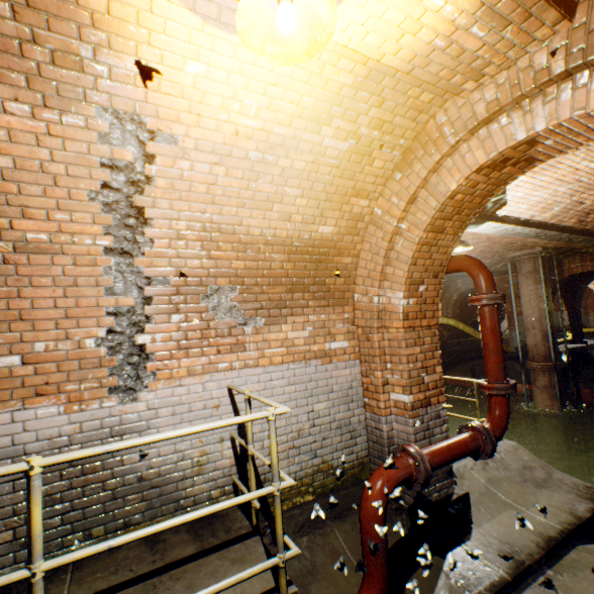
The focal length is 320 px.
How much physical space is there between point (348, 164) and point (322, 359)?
2.31 meters

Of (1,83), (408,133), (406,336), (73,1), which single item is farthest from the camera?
(406,336)

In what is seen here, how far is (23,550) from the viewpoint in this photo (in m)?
2.56

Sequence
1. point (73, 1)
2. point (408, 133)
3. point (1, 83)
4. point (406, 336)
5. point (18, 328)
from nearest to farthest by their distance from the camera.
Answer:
point (73, 1) → point (1, 83) → point (18, 328) → point (408, 133) → point (406, 336)

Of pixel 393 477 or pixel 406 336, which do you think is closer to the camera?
pixel 393 477

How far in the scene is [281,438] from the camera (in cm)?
375

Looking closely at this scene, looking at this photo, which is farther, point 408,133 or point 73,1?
point 408,133

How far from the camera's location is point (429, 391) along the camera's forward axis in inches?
160

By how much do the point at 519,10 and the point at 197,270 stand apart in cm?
317

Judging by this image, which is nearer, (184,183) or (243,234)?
(184,183)

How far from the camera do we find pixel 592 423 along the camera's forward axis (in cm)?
1250

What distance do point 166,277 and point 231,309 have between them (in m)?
0.76

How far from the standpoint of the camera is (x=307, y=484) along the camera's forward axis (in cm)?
385

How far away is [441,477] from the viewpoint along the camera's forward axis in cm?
398

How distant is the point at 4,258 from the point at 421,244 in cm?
395

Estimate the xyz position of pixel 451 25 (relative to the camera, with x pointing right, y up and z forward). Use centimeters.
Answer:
(104, 183, 222)

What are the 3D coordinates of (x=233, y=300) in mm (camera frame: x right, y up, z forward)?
(-697, -41, 3558)

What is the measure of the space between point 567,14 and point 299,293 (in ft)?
10.2

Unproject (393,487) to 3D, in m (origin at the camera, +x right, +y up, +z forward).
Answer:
(0.82, -1.61, 2.72)

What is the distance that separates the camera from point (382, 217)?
3921 mm

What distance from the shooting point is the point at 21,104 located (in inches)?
85.3

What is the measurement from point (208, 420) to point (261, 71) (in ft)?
10.5

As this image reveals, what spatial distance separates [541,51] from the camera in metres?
2.46
